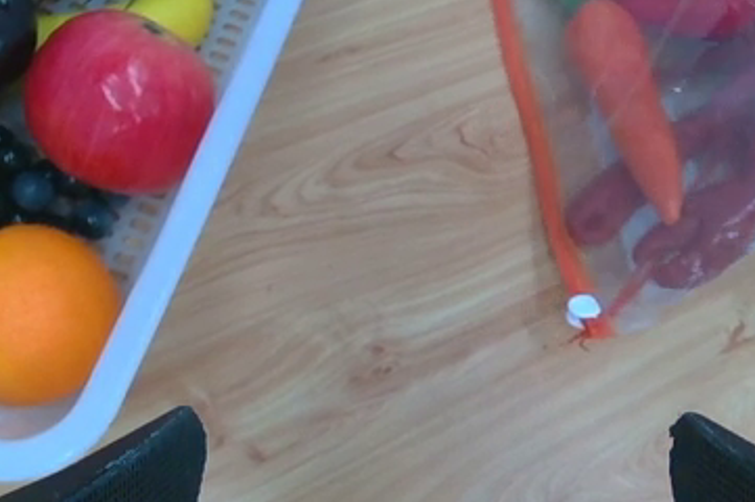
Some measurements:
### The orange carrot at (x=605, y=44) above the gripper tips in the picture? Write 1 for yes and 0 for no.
1

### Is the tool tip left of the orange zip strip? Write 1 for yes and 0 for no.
1

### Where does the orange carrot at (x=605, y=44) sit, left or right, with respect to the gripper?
right

